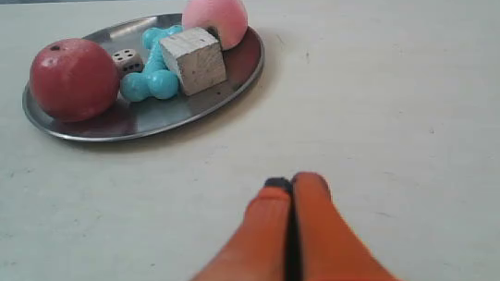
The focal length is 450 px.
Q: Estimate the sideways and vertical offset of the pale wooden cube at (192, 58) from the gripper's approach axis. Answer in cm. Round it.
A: 10 cm left, 6 cm down.
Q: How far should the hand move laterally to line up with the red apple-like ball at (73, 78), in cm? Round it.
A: 20 cm left.
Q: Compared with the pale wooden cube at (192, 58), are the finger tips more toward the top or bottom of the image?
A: Bottom.
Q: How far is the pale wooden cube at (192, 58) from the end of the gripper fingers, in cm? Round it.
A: Around 37 cm.
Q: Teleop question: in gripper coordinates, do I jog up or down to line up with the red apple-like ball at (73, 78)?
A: Down.
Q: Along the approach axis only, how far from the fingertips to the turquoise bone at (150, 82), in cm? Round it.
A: Around 35 cm.
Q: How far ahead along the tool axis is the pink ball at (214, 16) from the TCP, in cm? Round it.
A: Around 42 cm.
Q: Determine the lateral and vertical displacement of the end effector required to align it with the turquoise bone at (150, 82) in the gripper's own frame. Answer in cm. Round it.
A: 15 cm left, 9 cm down.
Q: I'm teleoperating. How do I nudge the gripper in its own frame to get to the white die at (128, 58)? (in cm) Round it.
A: 18 cm left, 8 cm down, 40 cm forward.
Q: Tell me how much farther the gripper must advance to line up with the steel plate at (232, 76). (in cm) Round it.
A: Around 38 cm.
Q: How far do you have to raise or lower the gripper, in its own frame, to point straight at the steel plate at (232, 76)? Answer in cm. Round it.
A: 9 cm down.
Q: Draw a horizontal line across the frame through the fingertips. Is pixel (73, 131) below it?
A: No.
